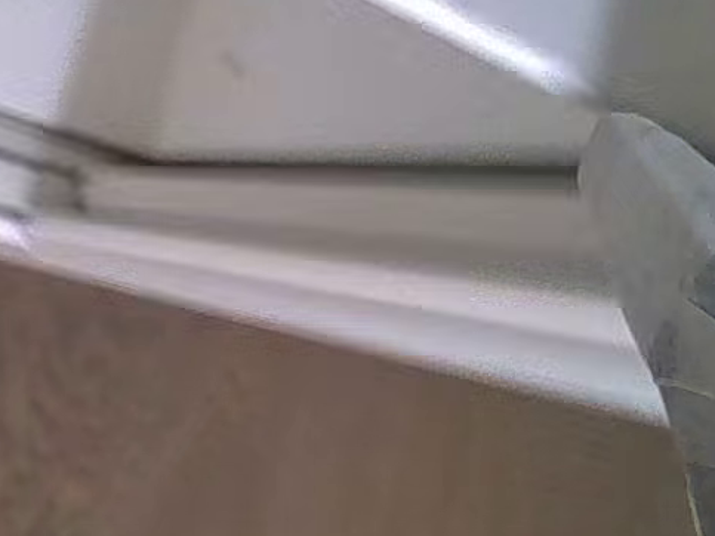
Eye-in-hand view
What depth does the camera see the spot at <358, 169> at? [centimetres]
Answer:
47.8
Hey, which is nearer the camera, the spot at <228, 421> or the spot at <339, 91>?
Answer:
spot at <339, 91>
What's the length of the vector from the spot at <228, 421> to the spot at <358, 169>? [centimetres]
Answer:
47.9
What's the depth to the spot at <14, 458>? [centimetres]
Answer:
74.9
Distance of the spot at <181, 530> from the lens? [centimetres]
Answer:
86.8
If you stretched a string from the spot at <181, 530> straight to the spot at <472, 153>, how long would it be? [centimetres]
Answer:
56.8
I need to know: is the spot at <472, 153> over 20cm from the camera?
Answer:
yes
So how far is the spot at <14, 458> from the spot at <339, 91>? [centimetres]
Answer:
44.1
